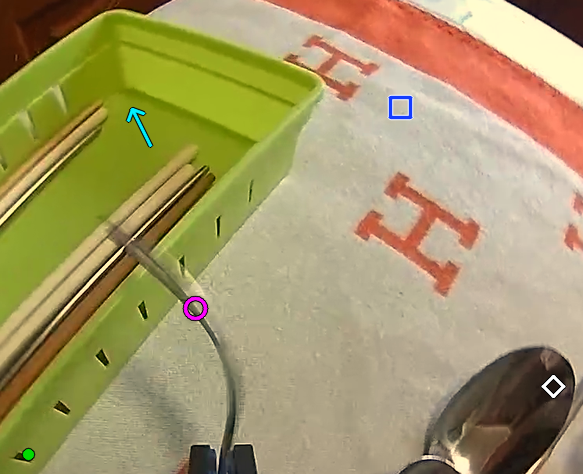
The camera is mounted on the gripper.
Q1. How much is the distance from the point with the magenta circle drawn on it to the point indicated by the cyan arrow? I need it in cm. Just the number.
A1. 11.6

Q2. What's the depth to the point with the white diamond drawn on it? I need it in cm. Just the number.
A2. 14.5

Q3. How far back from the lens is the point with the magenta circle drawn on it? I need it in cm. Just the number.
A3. 17.3

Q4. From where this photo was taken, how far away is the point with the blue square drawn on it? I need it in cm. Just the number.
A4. 24.8

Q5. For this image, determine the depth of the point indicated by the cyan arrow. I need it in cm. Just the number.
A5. 22.8

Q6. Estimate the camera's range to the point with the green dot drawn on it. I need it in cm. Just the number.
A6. 12.0

